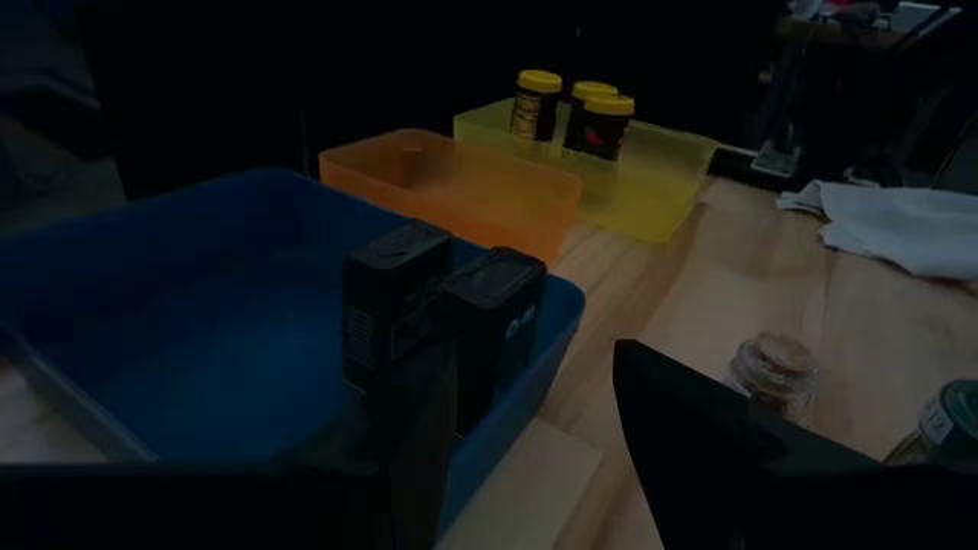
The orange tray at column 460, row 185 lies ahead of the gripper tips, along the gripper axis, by 39.2 centimetres.
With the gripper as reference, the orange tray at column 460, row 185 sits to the left.
